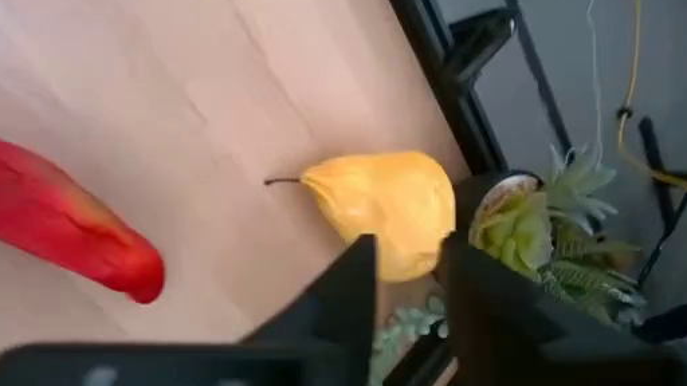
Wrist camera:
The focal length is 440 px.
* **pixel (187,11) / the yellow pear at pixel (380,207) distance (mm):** 144
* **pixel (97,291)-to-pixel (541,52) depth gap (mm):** 1298
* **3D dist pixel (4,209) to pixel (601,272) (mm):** 327
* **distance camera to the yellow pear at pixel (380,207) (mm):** 240
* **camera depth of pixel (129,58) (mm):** 211
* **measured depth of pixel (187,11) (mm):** 224
